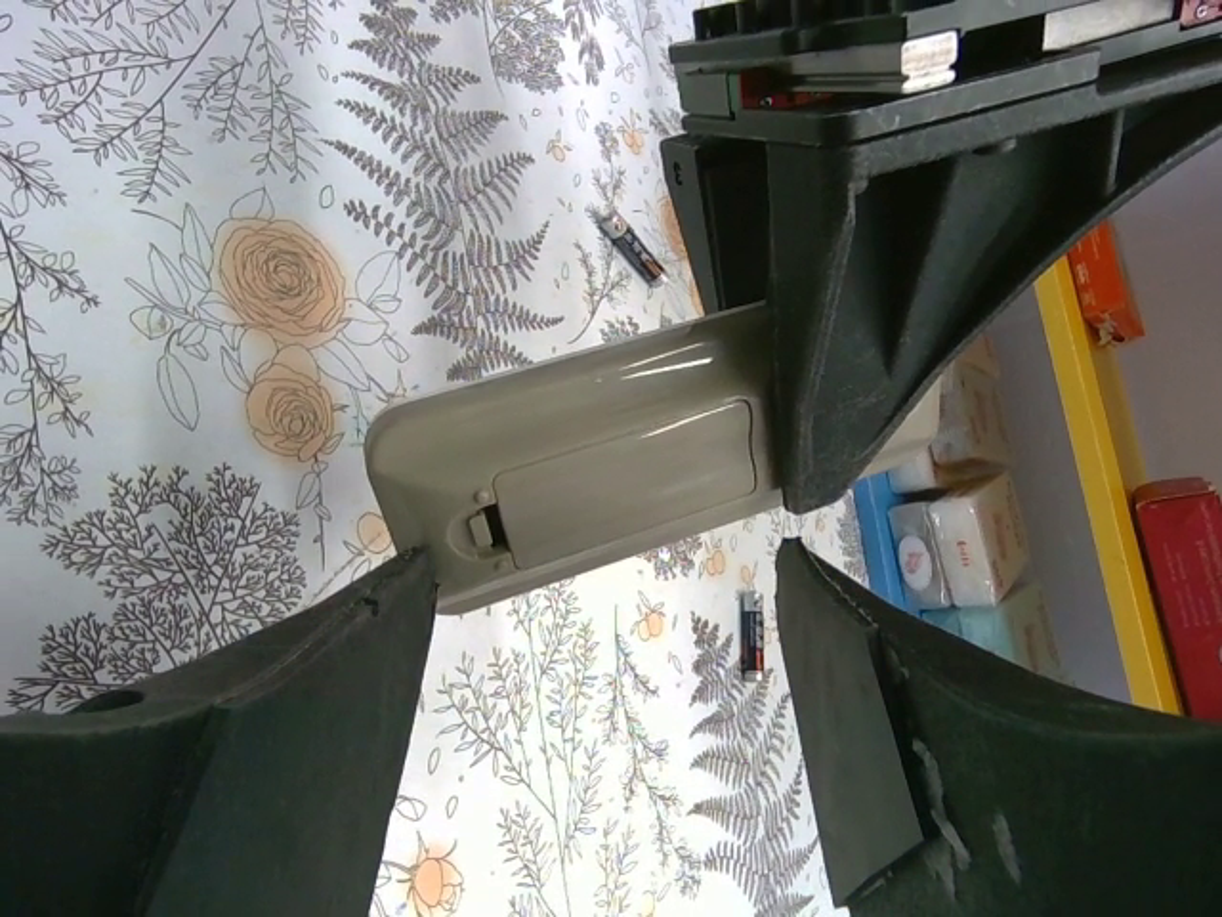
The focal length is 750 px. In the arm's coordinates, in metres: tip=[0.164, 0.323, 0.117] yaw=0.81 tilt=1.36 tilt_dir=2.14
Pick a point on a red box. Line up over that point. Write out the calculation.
Red box: pixel (1177, 511)
Spot straight below the gripper: (569, 571)
Error right in the image ≈ 0.416 m
Error up in the image ≈ 0.098 m
Image right, in the arm's axes = (cos(yaw), sin(yaw)) = (cos(0.81), sin(0.81)) = (0.689, 0.724)
Image up, in the arm's axes = (-sin(yaw), cos(yaw)) = (-0.724, 0.689)
Move = error right × image right + error up × image up = 0.416 × (0.689, 0.724) + 0.098 × (-0.724, 0.689) = (0.216, 0.369) m
Goal = tip + move = (0.164, 0.323) + (0.216, 0.369) = (0.380, 0.692) m
Distance to move = √(0.216² + 0.369²) = 0.428 m
Lined up to begin with (within 0.02 m)? 0.428 ≥ 0.02, so no
